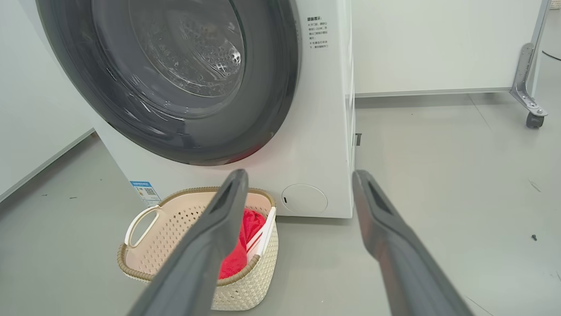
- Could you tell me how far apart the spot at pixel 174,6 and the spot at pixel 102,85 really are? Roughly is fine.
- Looks like 21 cm.
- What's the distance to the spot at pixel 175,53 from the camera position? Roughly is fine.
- Roughly 48 cm from the viewpoint.
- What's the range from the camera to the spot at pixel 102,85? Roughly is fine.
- Roughly 51 cm from the viewpoint.
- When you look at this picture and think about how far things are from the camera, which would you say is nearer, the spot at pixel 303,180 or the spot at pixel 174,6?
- It looks like the spot at pixel 174,6 is nearer.
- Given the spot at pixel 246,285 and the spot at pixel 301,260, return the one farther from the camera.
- the spot at pixel 301,260
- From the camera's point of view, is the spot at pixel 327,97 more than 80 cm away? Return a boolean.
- False
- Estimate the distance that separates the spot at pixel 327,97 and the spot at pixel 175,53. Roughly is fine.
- The distance is about 28 cm.
